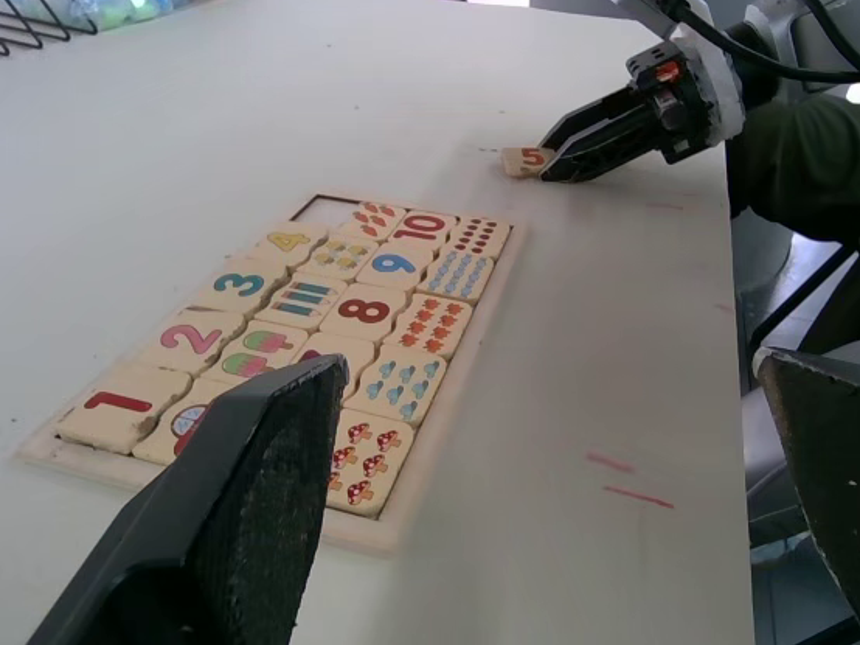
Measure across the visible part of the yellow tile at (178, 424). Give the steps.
Actual size ≈ 3.5 cm
Opposite edges: (147, 461), (215, 382)
Size in the image = √((215 − 147)² + (461 − 382)²) = 104 px
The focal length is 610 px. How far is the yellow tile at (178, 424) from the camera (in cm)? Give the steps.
Distance = focal length × actual size ÷ size in the image = 610 × 3.5 ÷ 104 = 20.5 cm
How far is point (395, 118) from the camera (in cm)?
44.3
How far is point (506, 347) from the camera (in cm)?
25.0
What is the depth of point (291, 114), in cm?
43.4
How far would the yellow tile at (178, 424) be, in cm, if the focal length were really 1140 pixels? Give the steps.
Distance = focal length × actual size ÷ size in the image = 1140 × 3.5 ÷ 104 = 38.4 cm
